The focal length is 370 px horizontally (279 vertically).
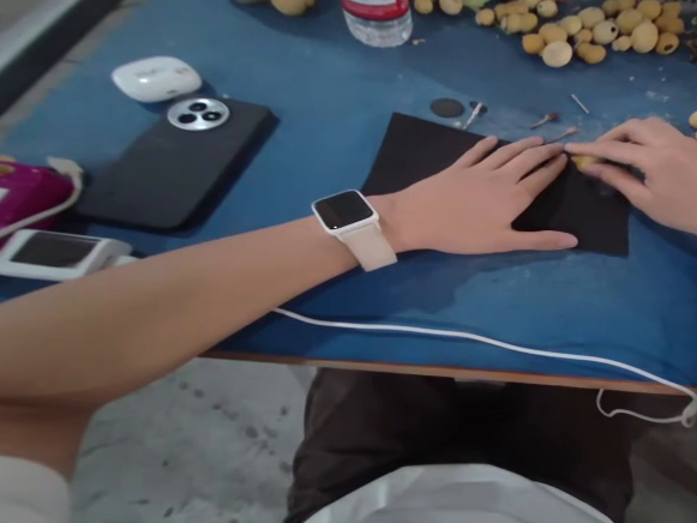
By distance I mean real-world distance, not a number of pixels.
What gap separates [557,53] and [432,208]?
0.29 metres

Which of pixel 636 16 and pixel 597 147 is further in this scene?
pixel 636 16

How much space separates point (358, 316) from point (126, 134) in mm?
278

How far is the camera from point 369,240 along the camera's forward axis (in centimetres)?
23.9

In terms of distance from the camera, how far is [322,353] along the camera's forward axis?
0.28m

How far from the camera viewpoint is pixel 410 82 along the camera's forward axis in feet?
1.22

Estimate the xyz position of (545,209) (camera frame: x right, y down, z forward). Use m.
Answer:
(0.155, -0.057, 0.273)

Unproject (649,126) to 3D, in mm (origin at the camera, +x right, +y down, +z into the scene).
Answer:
(223, -141, 225)

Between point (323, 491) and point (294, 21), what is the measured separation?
2.189 ft

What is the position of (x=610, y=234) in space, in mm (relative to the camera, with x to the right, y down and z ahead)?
(206, -29, 255)

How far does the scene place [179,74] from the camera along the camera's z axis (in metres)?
0.39

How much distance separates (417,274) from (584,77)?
33.9cm

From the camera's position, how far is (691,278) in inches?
8.87

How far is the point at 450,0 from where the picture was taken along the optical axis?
15.25 inches

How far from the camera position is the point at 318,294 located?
292mm

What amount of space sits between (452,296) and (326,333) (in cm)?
9.1

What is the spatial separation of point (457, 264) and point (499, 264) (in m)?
0.03

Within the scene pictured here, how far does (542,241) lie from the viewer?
25.3 centimetres

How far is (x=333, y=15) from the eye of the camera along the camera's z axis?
16.67 inches
